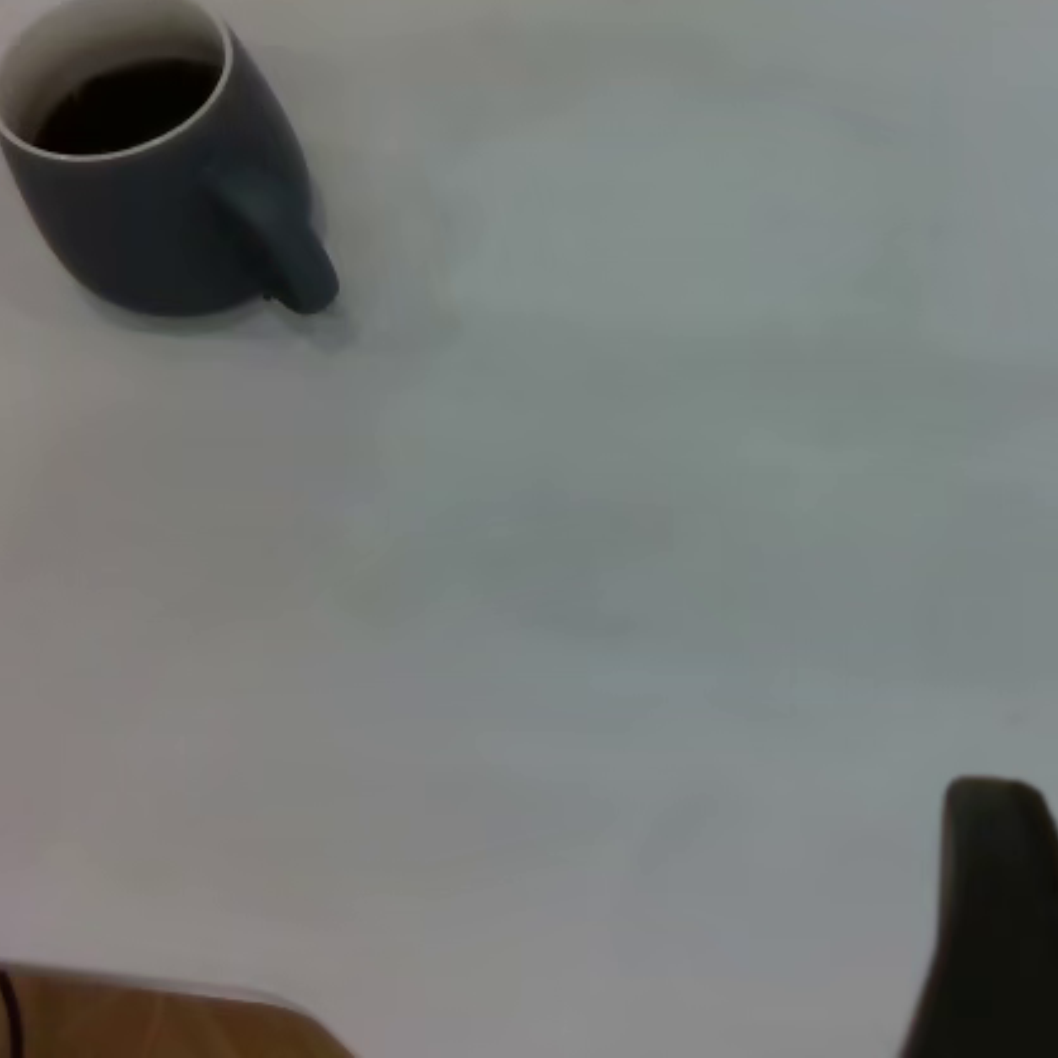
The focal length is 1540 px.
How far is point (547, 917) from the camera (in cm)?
47.6
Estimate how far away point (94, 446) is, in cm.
55.5
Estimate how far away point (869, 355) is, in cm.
58.1
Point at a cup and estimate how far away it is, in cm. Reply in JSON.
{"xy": [155, 160], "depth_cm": 51.9}
